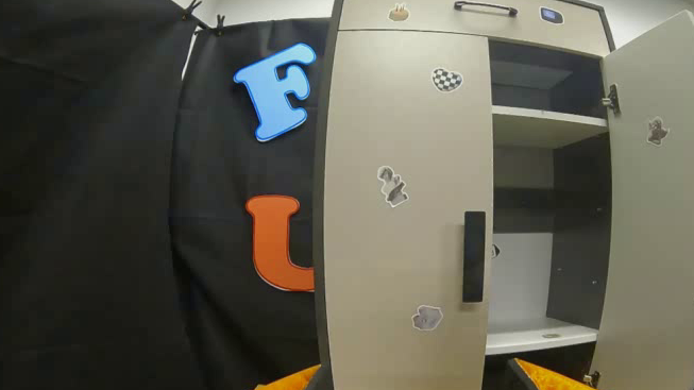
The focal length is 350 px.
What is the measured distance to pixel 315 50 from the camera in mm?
1017

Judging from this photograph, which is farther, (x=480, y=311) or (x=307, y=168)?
(x=307, y=168)

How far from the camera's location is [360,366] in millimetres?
459

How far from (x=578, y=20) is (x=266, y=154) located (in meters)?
0.871

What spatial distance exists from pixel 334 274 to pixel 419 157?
223mm

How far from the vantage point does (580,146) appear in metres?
0.568

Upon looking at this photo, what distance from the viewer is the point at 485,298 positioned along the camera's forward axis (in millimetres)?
443

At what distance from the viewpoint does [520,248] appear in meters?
0.716

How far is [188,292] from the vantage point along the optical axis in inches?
36.48

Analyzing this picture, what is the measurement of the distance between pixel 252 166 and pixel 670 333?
103.7cm

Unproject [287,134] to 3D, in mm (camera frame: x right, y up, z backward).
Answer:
(-180, 201, -982)

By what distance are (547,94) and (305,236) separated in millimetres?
773

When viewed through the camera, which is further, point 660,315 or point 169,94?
point 169,94

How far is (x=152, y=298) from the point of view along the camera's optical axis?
774 mm

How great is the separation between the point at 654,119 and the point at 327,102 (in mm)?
479

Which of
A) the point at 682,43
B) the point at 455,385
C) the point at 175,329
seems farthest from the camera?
the point at 175,329

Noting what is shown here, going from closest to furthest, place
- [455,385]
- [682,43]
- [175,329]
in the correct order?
[682,43] → [455,385] → [175,329]

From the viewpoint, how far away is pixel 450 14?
48.7cm

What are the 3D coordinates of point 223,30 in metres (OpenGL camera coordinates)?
(-0.476, 0.661, -1.032)

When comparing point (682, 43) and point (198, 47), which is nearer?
point (682, 43)

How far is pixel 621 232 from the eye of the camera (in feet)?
1.346

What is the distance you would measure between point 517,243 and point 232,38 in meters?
1.152

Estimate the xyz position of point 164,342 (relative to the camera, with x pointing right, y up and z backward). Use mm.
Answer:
(-540, -434, -768)
